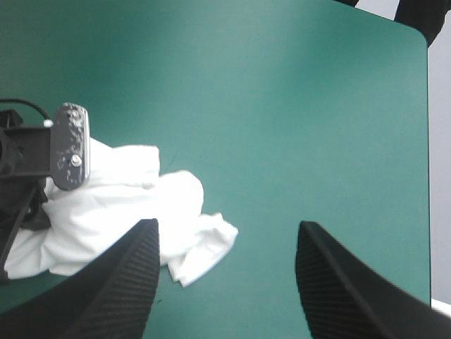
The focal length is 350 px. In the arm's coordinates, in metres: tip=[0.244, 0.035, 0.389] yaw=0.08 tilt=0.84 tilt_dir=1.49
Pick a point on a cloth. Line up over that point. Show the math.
Cloth: pixel (190, 240)
Where the gripper would land: (174, 300)
Offset right in the picture ≈ 0.012 m
Offset up in the picture ≈ 0.062 m
Picture right, in the arm's axes = (cos(yaw), sin(yaw)) = (cos(0.08), sin(0.08)) = (0.997, 0.080)
Picture up, in the arm's axes = (-sin(yaw), cos(yaw)) = (-0.080, 0.997)
Move = offset right × picture right + offset up × picture up = 0.012 × (0.997, 0.080) + 0.062 × (-0.080, 0.997) = (0.007, 0.063) m
New position = tip + move = (0.244, 0.035) + (0.007, 0.063) = (0.251, 0.098) m
Distance to move = √(0.007² + 0.063²) = 0.063 m
Lined up before moving (within 0.02 m)? 0.063 ≥ 0.02, so no
